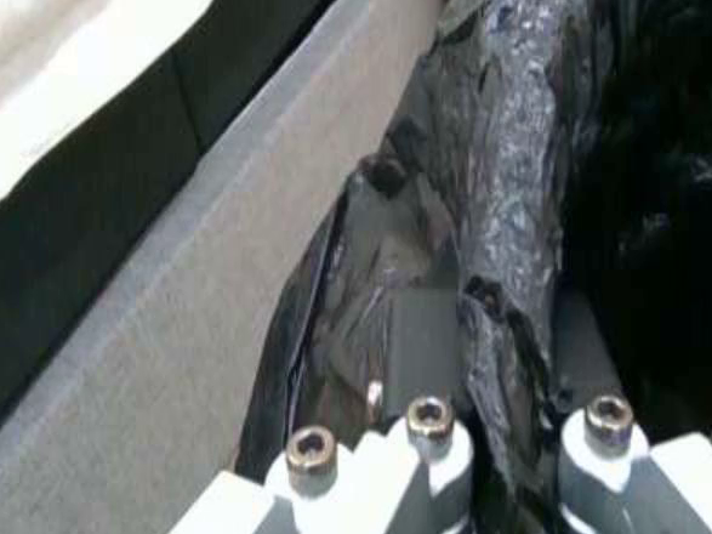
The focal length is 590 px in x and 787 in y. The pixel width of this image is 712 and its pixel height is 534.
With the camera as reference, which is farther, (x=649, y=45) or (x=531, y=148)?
(x=649, y=45)

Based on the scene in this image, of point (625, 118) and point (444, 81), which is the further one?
point (625, 118)

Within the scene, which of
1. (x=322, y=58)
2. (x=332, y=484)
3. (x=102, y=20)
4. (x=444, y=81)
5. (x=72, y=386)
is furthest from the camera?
(x=322, y=58)

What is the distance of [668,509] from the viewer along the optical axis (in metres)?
0.075

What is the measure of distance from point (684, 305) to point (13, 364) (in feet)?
1.205

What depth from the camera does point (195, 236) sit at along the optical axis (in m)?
0.494

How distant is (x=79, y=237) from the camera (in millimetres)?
414

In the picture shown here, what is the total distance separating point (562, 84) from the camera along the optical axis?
0.121m

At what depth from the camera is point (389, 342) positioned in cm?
11.0

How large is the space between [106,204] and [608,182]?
360 millimetres

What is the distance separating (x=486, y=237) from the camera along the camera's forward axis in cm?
10.8

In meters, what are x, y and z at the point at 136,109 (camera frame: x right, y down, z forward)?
(-0.159, -0.086, 0.458)

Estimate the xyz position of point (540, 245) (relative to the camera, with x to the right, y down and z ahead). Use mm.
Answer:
(34, -3, 107)

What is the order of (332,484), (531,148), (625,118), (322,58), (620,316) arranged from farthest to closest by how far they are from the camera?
(322,58), (620,316), (625,118), (531,148), (332,484)

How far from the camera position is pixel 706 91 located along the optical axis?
165 millimetres

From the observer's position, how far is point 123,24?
1.174 feet

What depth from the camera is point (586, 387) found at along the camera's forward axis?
0.326ft

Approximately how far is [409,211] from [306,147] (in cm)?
49.4

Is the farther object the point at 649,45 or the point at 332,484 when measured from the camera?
the point at 649,45

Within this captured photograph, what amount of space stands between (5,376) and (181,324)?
0.441ft

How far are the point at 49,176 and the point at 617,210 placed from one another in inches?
13.42

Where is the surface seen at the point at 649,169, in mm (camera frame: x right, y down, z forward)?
(92, -23, 177)
